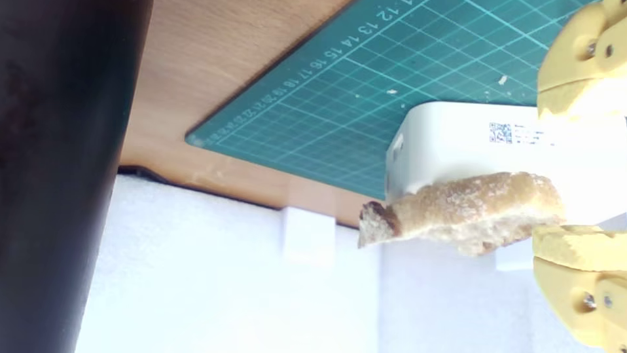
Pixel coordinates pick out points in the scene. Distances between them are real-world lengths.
[request] How far is point 351,185 from point 187,213?
[reply] It comes to 0.19 m.
[request] Roughly how far is point 431,93 from point 148,234 in the actual scene?
[reply] Roughly 0.34 m.
[request] Is point 148,234 or point 377,130 the nearer one?
[reply] Should be point 377,130.
[request] I'd like to know which is nearer the camera: point 101,121 or point 431,93.
[reply] Going with point 101,121.
[request] depth of point 187,213
[reply] Roughly 0.55 m.
[request] From the camera, how far is point 351,185?
[reply] About 0.51 m.
[request] Give me the depth of point 102,344.
[reply] The camera is 0.46 m from point 102,344.
